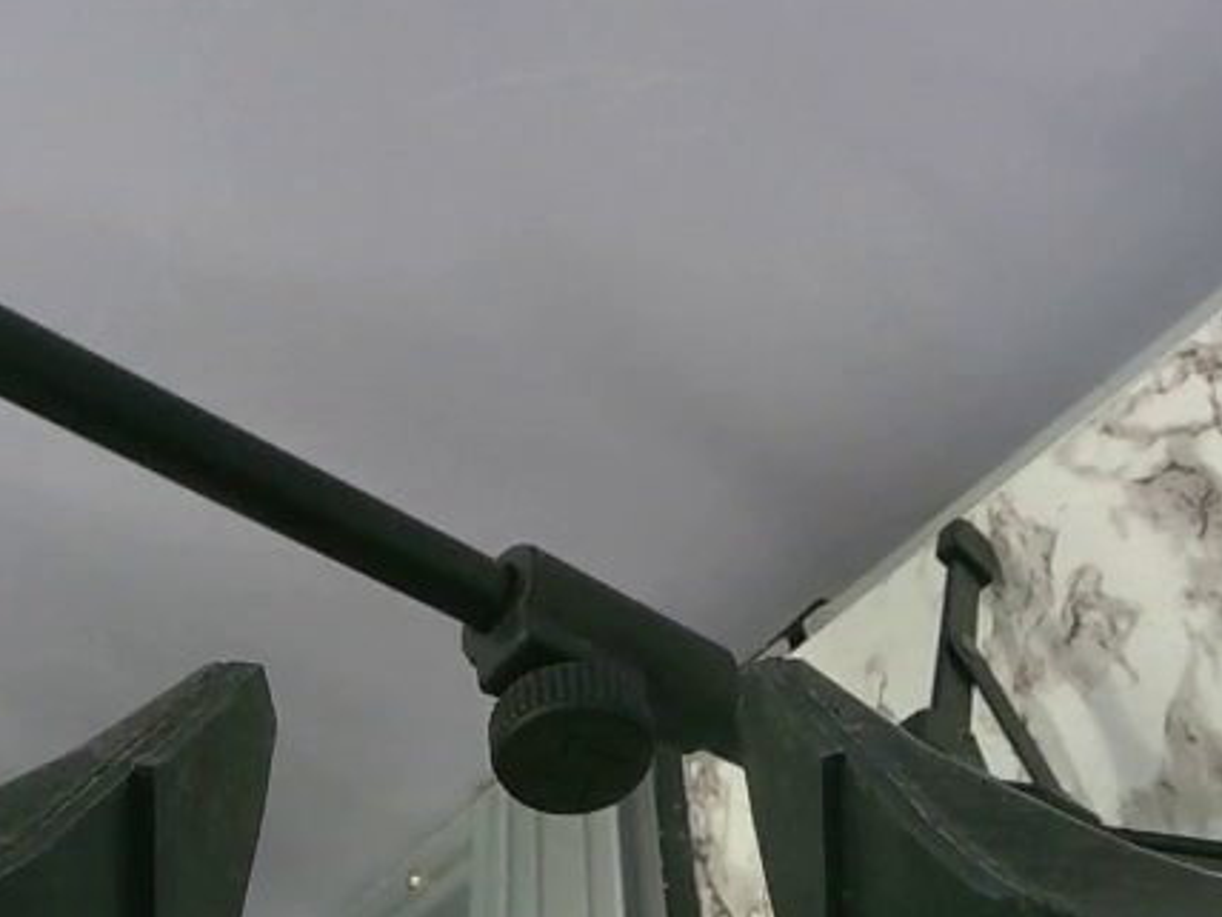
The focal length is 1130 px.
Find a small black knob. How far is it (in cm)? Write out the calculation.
Position in the image: (575, 727)
Endpoints: (489, 738), (652, 738)
Size in the image = 652 - 489 = 163 px
Actual size: about 2.1 cm
Depth = focal length * actual size / size in the image = 1130 * 2.1 / 163 = 14.6 cm
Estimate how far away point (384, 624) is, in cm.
41.6
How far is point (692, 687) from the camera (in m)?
0.164
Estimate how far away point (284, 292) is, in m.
0.325
